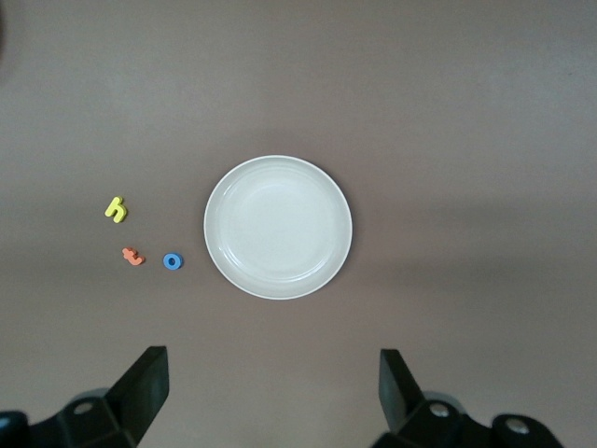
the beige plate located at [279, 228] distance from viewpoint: 19.8 inches.
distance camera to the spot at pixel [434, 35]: 17.2 inches.
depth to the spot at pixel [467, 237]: 19.4 inches.
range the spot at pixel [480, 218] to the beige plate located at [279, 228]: 10.8 inches.
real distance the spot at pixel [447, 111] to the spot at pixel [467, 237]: 6.7 inches.
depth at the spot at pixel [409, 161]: 18.7 inches.
